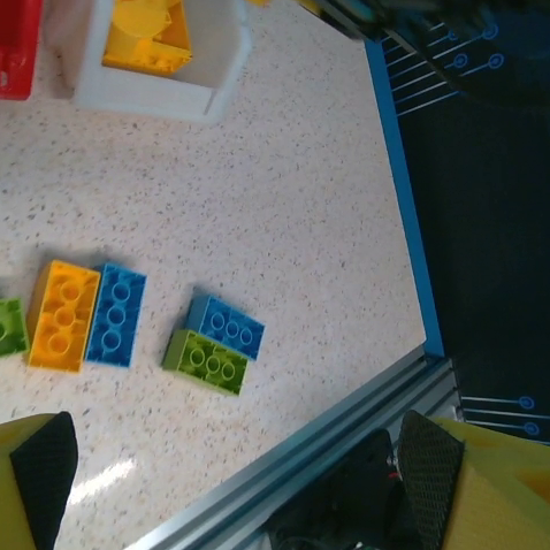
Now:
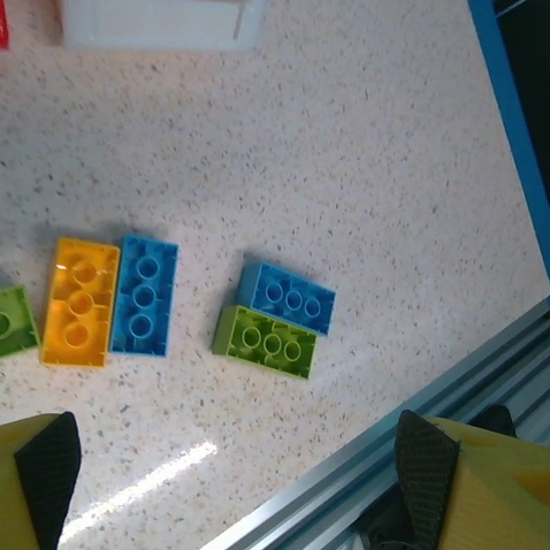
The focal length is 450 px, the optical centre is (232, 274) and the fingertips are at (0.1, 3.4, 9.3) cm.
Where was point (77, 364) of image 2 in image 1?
[57, 368]
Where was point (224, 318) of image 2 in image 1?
[175, 339]
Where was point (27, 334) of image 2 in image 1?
[14, 340]
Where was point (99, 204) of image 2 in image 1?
[81, 234]
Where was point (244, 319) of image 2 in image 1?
[191, 342]
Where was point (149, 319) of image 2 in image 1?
[119, 336]
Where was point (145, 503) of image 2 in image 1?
[96, 496]
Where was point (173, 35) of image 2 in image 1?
[159, 105]
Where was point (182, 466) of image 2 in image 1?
[129, 466]
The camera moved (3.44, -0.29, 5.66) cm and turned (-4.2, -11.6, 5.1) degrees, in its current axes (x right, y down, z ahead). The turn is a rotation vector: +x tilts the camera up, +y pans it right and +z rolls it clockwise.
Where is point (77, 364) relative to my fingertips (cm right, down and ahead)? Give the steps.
Same point in image 1: (57, 368)
Lens distortion: small
Corrected for the turn = (57, 368) rotated by (4.2, 11.6, -5.1) degrees = (164, 340)
Parallax in x = 164 - 77 = 87 px
Pixels from centre = 164 - 232 = -68 px
Depth = (focal length · move right - pixels from centre · move ahead) / parallax = (450 · 3.44 - (-68) · 5.66) / 87 = (1548 - (-384.88)) / 87 = 1932.88 / 87 = 22.2 cm
Right of the camera = (x - centre x) · depth / focal length = (77 - 232) · 22.2 / 450 = -7.6 cm
Down from the camera = (y - centre y) · depth / focal length = (364 - 274) · 22.2 / 450 = 4.4 cm
From the fingertips = (right, down, depth) - fingertips = (-7.6, 4.4, 22.2) - (0.1, 3.4, 9.3) = (-7.7, 1.0, 12.9) cm
Is that point where the fingertips would close? no
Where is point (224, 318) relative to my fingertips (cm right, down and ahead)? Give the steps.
Same point in image 1: (175, 339)
Lens distortion: small
Corrected for the turn = (175, 339) rotated by (4.2, 11.6, -5.1) degrees = (271, 306)
Parallax in x = 271 - 224 = 47 px
Pixels from centre = 271 - 232 = 39 px
Depth = (focal length · move right - pixels from centre · move ahead) / parallax = (450 · 3.44 - 39 · 5.66) / 47 = (1548 - 220.74) / 47 = 1327.26 / 47 = 28.2 cm
Right of the camera = (x - centre x) · depth / focal length = (224 - 232) · 28.2 / 450 = -0.5 cm
Down from the camera = (y - centre y) · depth / focal length = (318 - 274) · 28.2 / 450 = 2.8 cm
From the fingertips = (right, down, depth) - fingertips = (-0.5, 2.8, 28.2) - (0.1, 3.4, 9.3) = (-0.6, -0.6, 18.9) cm
Is that point where the fingertips would close? no
